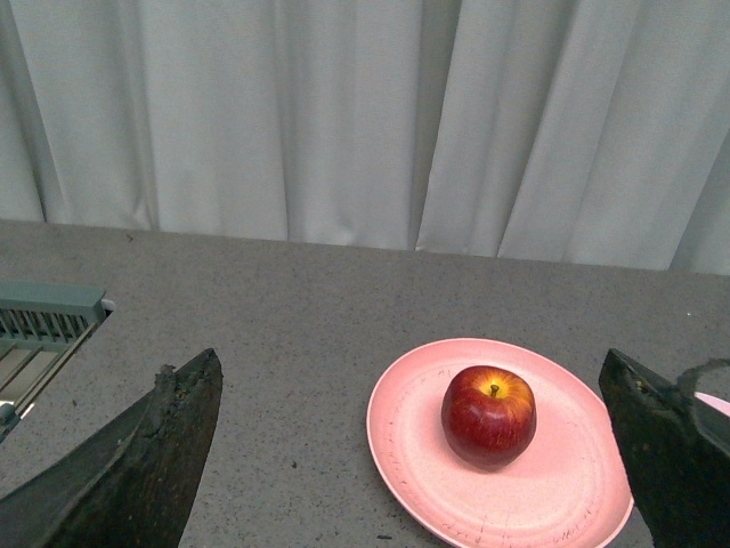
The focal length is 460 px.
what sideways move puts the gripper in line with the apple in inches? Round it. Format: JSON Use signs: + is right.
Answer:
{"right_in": 3}
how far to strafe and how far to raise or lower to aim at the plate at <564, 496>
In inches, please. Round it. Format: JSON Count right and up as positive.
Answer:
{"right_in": 6, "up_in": -11}
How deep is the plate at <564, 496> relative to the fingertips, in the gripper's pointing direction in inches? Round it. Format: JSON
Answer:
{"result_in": 6}
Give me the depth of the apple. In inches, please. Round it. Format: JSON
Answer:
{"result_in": 14}
